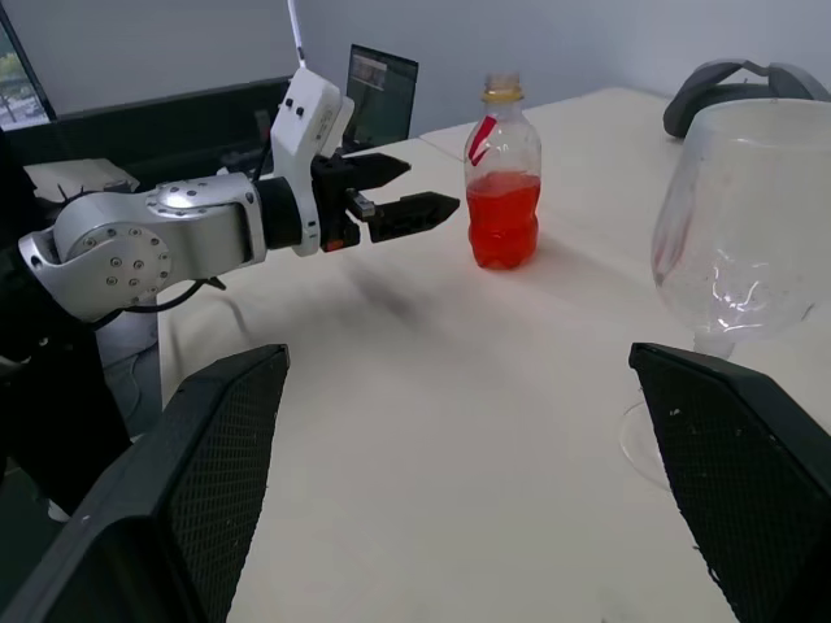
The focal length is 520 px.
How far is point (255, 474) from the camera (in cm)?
8.3
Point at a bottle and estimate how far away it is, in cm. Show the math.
Position in the image: (503, 149)
Opposite edges: (503, 74), (503, 268)
Size in the image = 268 - 74 = 194 px
True size ≈ 15.7 cm
Distance = focal length × true size / size in the image = 520 × 15.7 / 194 = 42.1 cm
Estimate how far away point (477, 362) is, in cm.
36.8
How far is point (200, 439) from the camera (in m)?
0.07
